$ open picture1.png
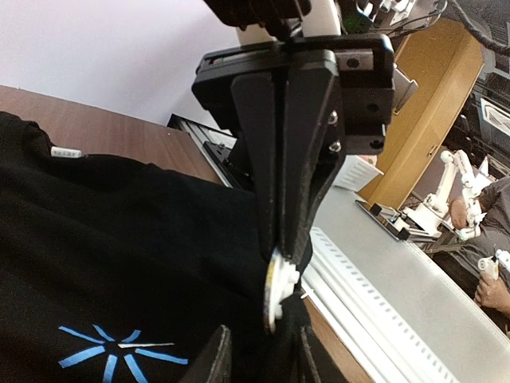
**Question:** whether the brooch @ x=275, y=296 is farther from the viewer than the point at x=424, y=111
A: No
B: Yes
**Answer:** A

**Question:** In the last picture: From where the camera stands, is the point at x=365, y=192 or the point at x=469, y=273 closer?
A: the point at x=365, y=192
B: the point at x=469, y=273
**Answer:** B

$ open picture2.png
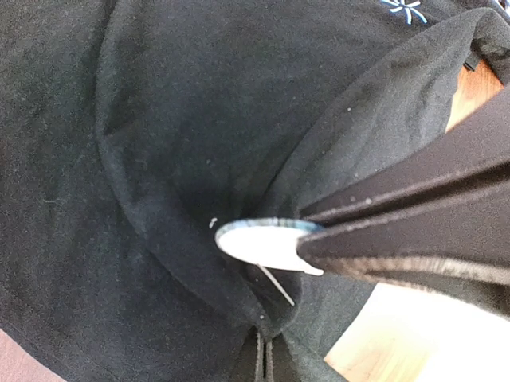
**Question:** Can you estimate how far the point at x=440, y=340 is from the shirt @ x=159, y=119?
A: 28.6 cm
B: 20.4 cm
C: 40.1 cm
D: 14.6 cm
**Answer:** A

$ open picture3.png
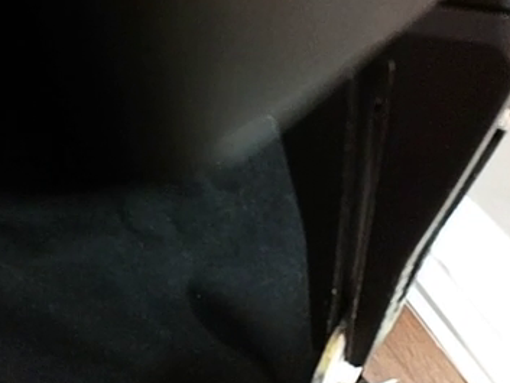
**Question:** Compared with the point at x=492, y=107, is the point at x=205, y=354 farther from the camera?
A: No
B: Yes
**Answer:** B

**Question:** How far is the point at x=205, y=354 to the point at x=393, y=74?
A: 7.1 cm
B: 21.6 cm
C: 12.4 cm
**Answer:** C

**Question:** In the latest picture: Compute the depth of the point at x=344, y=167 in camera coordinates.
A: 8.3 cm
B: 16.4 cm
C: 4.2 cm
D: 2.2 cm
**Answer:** A

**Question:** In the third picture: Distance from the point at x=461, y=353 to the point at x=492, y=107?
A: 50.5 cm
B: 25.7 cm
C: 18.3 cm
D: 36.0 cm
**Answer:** C

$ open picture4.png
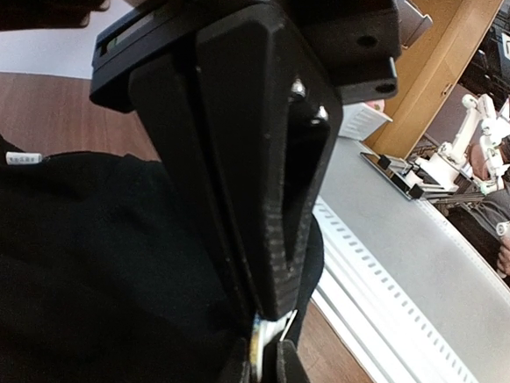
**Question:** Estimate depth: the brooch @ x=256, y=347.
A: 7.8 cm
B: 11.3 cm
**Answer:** A

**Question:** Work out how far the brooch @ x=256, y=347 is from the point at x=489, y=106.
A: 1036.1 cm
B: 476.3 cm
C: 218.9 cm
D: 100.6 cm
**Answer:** D

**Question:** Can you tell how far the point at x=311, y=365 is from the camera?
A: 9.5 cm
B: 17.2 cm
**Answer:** B

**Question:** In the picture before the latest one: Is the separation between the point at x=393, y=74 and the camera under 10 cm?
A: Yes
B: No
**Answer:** A

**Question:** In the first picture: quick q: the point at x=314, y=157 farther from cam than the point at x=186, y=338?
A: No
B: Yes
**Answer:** A

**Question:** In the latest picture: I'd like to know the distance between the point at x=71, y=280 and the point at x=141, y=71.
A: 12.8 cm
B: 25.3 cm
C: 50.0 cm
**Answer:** A

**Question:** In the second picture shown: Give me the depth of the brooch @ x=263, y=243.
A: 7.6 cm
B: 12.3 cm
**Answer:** A

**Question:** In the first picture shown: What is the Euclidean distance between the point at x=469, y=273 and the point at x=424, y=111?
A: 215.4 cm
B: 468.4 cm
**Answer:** A

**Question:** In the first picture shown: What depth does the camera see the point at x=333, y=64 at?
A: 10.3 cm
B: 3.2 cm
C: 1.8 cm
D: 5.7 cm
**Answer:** A

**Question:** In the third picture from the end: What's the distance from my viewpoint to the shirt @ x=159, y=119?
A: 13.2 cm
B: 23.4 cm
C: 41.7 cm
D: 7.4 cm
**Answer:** A

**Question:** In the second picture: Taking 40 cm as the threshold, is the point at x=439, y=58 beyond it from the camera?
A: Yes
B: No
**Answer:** B

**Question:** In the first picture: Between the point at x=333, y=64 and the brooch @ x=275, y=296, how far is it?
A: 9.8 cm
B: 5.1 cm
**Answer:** A

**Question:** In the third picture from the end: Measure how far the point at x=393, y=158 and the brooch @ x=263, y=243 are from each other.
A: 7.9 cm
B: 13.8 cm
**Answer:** B

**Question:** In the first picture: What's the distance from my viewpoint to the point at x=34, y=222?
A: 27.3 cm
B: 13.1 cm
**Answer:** B

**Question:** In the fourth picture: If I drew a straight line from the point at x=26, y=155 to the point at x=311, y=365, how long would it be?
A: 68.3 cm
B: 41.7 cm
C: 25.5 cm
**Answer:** C

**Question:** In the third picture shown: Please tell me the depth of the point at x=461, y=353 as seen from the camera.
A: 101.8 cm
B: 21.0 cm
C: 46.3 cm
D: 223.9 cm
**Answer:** B

